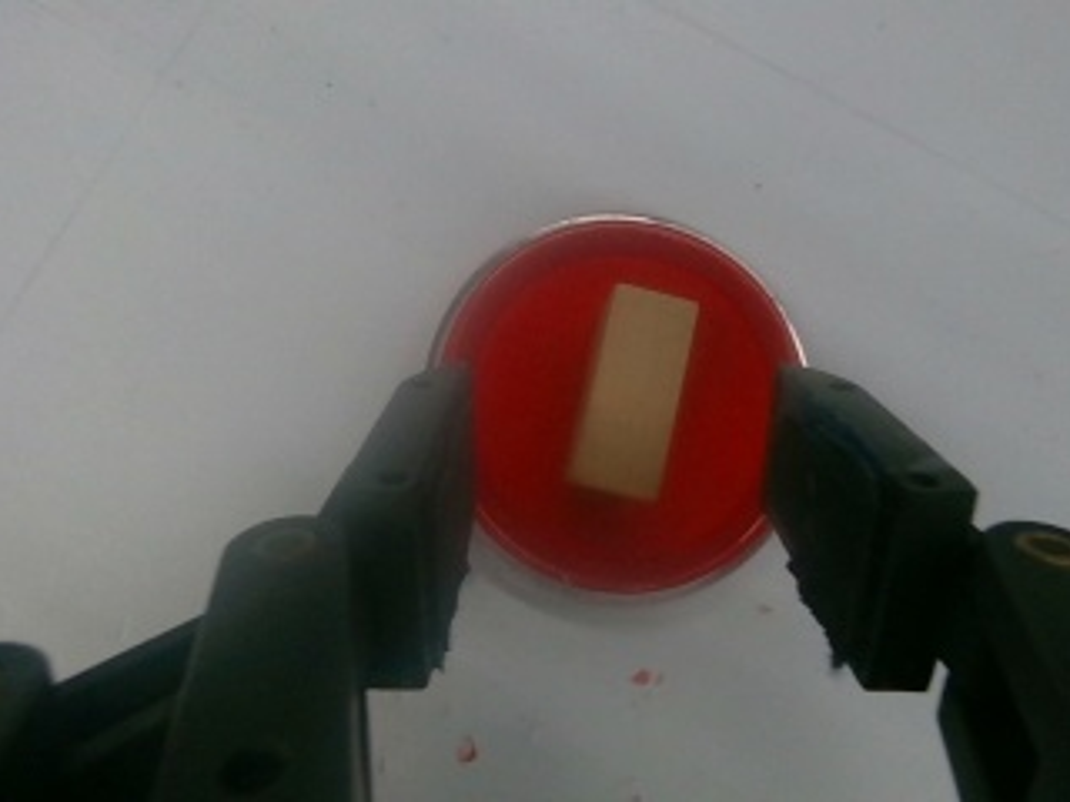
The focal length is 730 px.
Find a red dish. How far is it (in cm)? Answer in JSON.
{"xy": [523, 409], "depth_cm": 14.6}
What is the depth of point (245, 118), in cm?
16.0
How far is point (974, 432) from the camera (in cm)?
17.0
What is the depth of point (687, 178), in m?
0.17
